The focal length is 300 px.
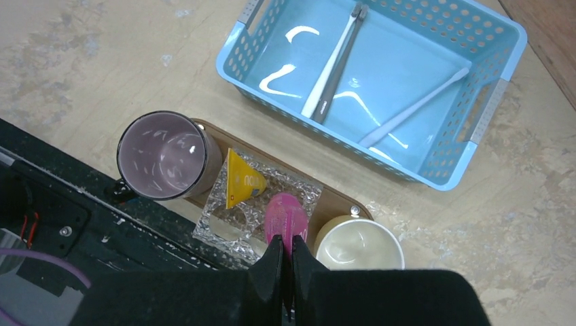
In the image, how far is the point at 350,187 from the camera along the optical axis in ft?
1.309

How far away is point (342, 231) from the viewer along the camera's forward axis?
29.1cm

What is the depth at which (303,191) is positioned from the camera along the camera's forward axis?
29.1 cm

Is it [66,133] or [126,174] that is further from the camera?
[66,133]

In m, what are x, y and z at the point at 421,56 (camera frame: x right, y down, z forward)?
(0.178, -0.152, 0.406)

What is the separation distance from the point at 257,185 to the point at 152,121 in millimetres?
128

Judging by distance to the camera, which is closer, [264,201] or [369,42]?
[264,201]

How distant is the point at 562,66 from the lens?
395 mm

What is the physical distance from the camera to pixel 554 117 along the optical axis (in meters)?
0.403

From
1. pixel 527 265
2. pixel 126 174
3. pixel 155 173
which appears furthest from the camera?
pixel 527 265

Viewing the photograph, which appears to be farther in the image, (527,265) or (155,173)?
(527,265)

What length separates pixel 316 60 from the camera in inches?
15.98

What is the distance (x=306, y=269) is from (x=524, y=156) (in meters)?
0.443

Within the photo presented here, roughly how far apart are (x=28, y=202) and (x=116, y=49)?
0.237 m

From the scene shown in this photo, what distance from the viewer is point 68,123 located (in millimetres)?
406

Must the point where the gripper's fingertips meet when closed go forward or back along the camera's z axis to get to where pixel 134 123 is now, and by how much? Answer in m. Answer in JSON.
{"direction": "forward", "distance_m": 0.143}

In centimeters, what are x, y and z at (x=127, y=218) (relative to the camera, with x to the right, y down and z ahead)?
(-22.6, 7.1, 39.9)

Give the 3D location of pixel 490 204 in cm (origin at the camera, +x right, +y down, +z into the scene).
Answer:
(26.9, 5.2, 39.7)

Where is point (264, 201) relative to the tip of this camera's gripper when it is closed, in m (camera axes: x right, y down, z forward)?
(-0.026, -0.001, 0.148)

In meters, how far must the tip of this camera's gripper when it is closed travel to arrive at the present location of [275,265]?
0.050

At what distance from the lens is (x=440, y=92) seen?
404 millimetres

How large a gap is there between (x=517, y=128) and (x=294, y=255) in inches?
17.16

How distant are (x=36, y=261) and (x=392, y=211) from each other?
0.481 metres

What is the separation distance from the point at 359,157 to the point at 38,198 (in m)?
0.437

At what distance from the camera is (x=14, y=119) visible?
1.334 ft

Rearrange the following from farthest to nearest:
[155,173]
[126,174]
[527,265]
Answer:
1. [527,265]
2. [155,173]
3. [126,174]

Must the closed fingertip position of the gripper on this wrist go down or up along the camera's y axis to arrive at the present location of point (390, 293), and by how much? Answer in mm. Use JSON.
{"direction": "up", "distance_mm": 22}
